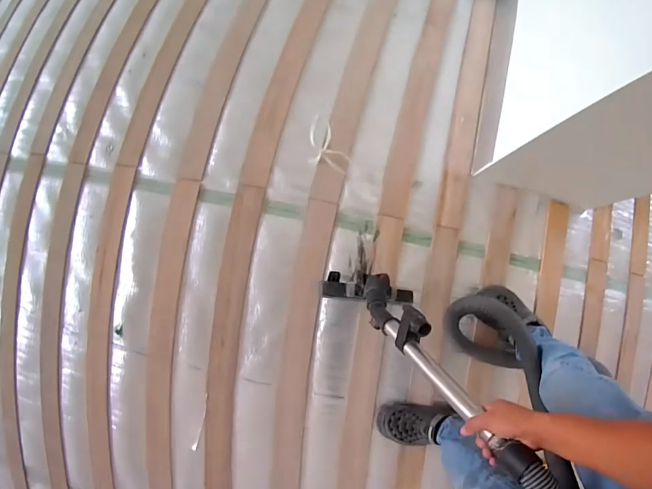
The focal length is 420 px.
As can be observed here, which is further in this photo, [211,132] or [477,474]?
[211,132]

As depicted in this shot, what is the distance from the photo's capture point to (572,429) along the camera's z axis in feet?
1.386

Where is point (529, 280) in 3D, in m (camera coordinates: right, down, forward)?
(0.625, 0.107, 1.171)

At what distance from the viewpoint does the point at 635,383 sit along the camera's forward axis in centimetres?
113.1

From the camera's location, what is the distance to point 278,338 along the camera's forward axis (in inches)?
44.23

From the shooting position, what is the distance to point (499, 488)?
62.0 cm

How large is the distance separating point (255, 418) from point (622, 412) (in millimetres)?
925

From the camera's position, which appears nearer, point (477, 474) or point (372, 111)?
point (477, 474)

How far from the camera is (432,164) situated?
1.186m

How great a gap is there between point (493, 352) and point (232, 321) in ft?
2.521

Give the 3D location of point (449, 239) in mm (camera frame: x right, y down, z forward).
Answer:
(352, -17, 1150)

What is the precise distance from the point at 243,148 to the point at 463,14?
2.809 ft

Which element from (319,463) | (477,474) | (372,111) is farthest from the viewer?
(372,111)

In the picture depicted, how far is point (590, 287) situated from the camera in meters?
1.163

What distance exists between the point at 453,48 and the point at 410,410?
114.4 cm

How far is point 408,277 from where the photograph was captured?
1.140 m

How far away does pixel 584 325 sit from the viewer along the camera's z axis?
3.762 ft

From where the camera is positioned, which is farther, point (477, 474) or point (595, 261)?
point (595, 261)

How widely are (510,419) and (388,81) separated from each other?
104.7 centimetres

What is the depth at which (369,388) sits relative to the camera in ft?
3.644

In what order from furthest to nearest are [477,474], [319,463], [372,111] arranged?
[372,111], [319,463], [477,474]

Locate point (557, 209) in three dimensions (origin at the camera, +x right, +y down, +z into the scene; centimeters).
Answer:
(74.2, -12.6, 119.6)

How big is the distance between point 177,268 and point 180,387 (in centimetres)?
32.4
